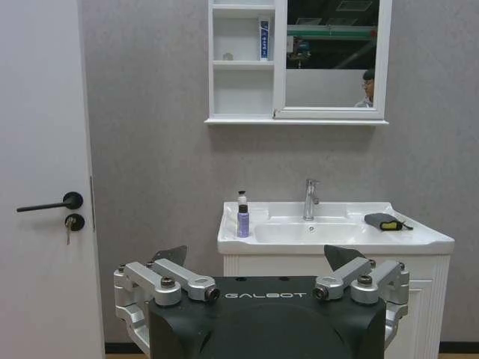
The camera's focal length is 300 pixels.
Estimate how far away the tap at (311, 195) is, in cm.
143.2
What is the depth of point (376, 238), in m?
1.215
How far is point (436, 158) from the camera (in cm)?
141.5
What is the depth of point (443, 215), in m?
1.457
